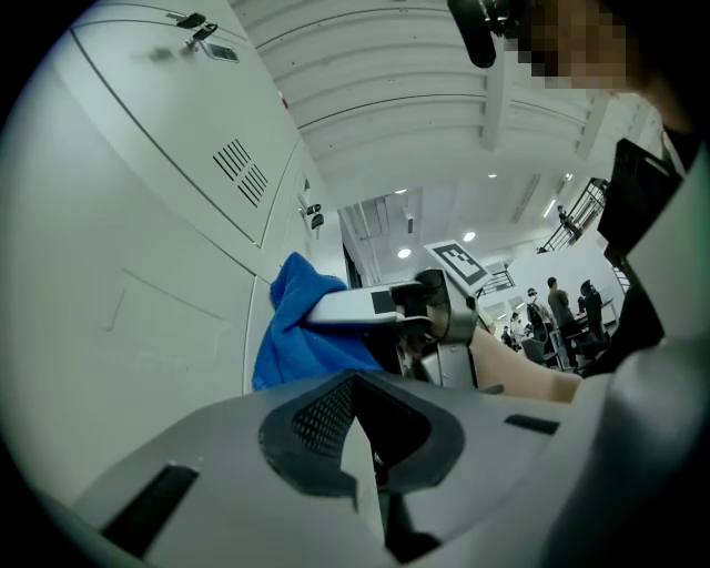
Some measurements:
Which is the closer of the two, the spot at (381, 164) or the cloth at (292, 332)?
The cloth at (292, 332), it seems.
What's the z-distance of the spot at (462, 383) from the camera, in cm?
That's 10.7 cm.
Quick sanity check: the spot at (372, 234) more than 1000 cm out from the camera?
No.
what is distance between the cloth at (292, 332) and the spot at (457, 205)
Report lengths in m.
My estimate is 6.033 m.
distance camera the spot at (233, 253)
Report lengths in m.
The spot at (233, 253) sits about 0.111 m away.
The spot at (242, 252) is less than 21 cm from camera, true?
Yes.
